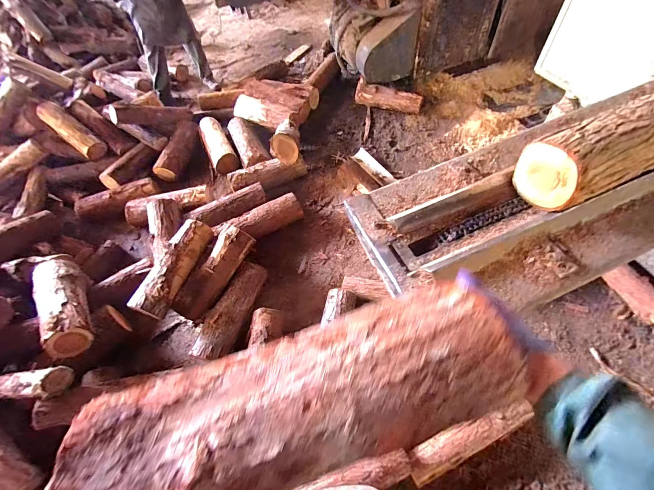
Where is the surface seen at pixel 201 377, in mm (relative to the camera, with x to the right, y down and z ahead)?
(-143, 152, 346)

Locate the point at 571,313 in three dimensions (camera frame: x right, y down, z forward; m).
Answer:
(1.096, 0.305, 1.357)

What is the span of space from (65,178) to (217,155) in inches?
38.99

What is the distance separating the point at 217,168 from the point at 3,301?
1.258m

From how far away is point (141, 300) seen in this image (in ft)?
4.290

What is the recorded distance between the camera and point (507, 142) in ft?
2.600

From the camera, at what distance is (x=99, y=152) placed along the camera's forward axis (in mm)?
2090

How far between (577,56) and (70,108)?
2883 millimetres

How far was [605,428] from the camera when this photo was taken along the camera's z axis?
0.264m

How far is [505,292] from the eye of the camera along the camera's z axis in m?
0.571

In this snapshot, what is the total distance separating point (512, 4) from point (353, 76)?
1.180 meters

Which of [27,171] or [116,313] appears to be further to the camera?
[27,171]

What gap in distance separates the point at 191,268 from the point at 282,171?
0.823 meters

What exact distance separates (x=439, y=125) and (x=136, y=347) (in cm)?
230.4

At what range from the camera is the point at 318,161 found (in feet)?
6.819

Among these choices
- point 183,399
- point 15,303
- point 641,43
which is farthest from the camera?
point 15,303

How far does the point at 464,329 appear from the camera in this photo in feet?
1.039

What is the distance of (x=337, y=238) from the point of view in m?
1.708

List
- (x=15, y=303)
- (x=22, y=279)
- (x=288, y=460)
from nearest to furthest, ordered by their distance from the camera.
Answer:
(x=288, y=460), (x=15, y=303), (x=22, y=279)

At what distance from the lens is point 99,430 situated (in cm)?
31.8

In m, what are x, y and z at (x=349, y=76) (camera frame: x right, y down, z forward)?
(0.187, -1.426, 2.556)

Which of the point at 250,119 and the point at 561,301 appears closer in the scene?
the point at 561,301

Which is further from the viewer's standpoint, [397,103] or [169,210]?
[397,103]
